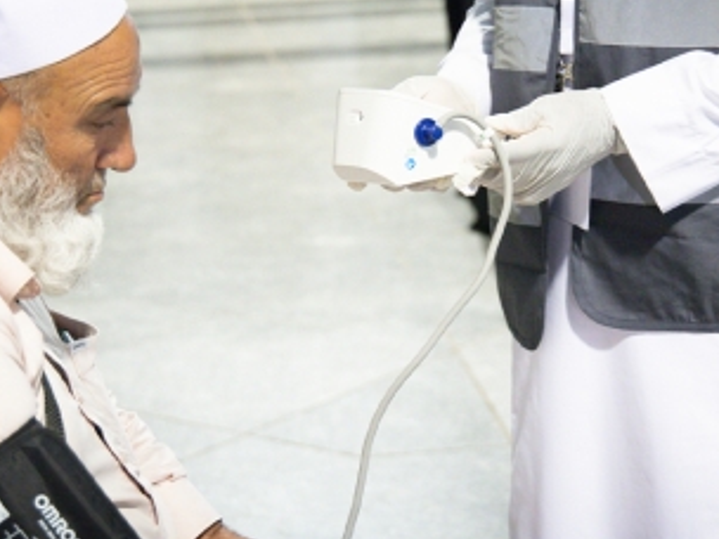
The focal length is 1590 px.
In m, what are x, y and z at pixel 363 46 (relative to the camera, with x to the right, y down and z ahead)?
(0.02, -1.17, 8.28)

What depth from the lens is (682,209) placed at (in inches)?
75.5

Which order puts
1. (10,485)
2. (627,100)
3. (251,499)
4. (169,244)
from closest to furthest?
1. (10,485)
2. (627,100)
3. (251,499)
4. (169,244)

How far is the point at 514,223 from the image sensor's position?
6.67 feet

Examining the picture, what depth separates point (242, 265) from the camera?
5001 millimetres

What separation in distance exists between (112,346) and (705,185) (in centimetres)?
273

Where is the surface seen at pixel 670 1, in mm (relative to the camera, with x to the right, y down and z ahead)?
(361, -312, 1833)

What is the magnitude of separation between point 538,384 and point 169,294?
2.79 meters

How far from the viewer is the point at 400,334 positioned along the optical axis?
4.38 metres

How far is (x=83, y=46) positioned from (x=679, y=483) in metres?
0.89

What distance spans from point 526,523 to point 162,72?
234 inches

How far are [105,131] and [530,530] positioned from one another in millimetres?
806

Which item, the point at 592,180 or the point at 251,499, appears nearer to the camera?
the point at 592,180

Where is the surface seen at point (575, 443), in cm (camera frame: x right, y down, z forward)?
(28, 22, 204)

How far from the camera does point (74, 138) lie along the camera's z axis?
1.76 m

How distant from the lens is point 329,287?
188 inches

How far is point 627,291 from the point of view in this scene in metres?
1.94

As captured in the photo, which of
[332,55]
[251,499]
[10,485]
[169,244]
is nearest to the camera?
[10,485]

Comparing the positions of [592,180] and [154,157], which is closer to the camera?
[592,180]

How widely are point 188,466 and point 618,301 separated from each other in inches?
72.9

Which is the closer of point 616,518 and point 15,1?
point 15,1

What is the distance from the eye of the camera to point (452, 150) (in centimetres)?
181

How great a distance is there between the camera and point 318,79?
7554 mm
